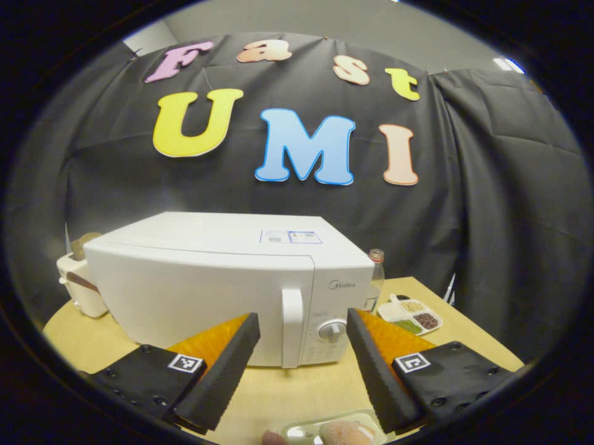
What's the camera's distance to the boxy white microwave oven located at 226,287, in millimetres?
Approximately 215 mm.
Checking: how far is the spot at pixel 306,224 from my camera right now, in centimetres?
Approximately 42.7 cm.
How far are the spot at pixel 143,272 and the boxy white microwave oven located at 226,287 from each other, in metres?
Approximately 0.121 m.
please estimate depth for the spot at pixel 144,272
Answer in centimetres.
Approximately 19.4 cm.
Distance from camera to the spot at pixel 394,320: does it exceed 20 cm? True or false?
True.
